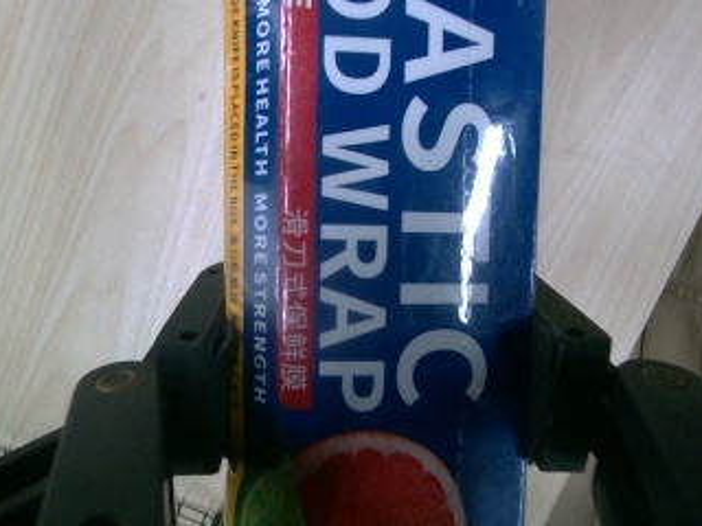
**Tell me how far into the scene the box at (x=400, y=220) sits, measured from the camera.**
Its depth is about 76 millimeters.

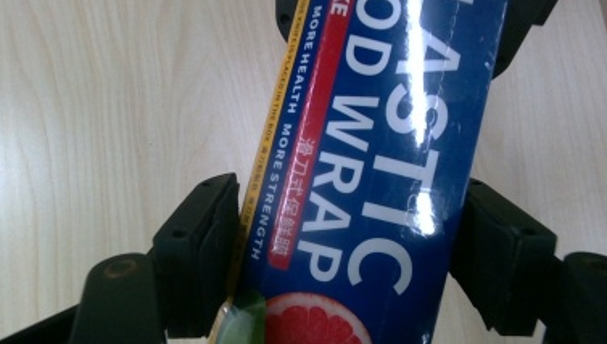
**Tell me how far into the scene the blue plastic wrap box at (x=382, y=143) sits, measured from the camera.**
Its depth is about 91 millimeters.

